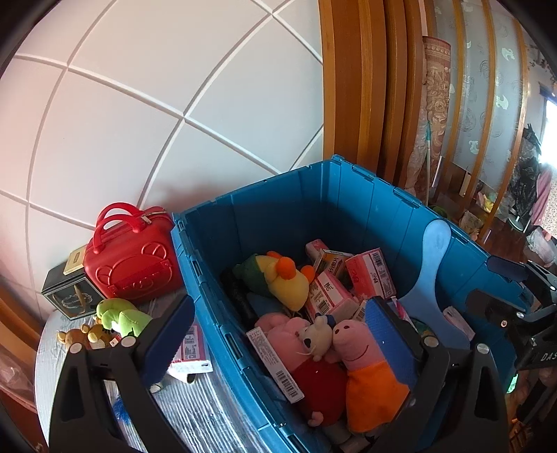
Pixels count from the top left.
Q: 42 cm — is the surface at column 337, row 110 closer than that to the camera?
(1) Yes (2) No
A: 2
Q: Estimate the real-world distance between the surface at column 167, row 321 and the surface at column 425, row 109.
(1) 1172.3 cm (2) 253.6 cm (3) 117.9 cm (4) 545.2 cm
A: 3
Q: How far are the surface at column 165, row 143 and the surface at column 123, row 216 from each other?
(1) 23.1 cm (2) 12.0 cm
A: 1
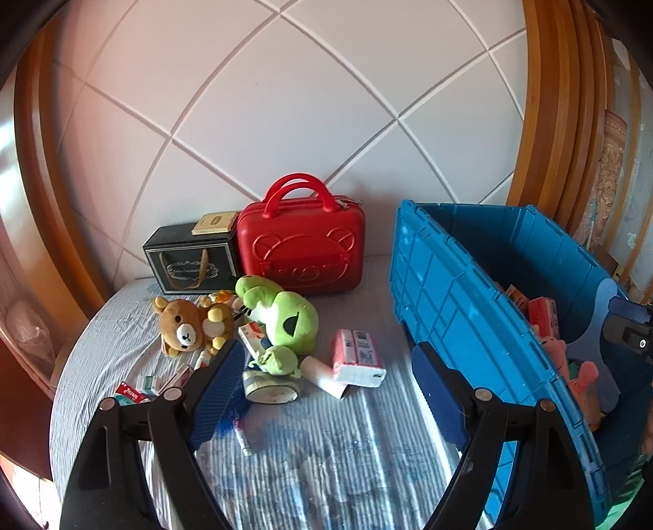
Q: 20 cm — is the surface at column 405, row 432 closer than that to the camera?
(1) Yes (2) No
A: 2
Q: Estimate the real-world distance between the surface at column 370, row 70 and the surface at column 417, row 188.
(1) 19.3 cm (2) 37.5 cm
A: 2
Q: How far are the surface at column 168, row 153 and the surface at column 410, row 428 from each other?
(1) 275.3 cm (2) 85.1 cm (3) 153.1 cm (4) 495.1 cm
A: 2
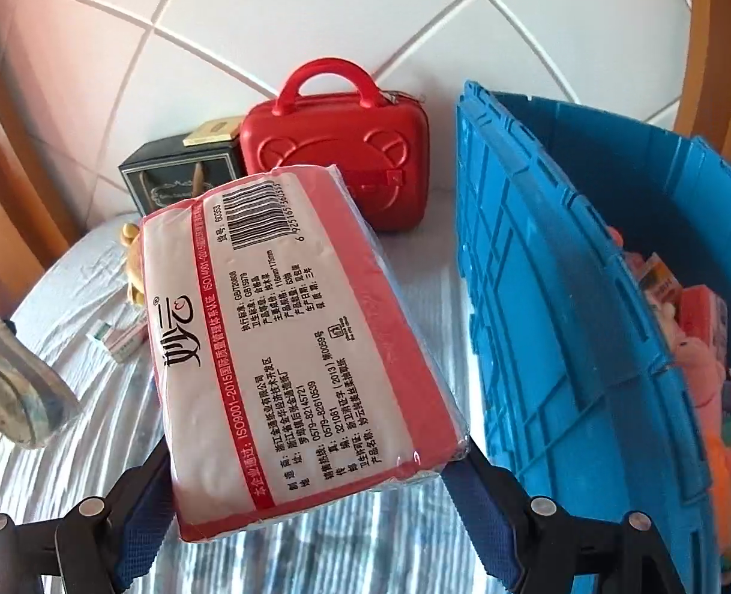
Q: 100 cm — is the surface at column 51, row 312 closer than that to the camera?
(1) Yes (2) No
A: 1
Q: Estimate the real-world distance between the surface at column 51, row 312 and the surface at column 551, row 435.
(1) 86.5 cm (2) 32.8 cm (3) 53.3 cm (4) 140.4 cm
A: 1
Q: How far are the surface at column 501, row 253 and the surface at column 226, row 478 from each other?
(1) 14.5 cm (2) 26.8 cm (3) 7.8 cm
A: 2
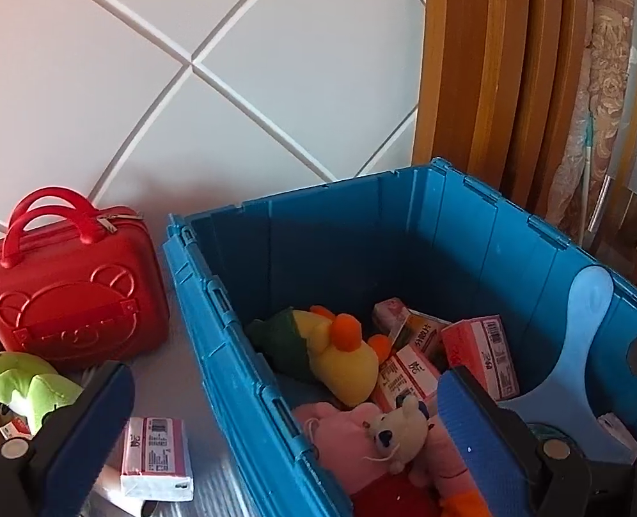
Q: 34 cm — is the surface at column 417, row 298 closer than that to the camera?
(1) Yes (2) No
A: 2
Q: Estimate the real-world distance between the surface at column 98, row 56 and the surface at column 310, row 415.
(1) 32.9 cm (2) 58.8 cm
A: 2
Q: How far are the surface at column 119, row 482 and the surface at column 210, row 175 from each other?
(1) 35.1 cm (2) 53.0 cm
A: 2
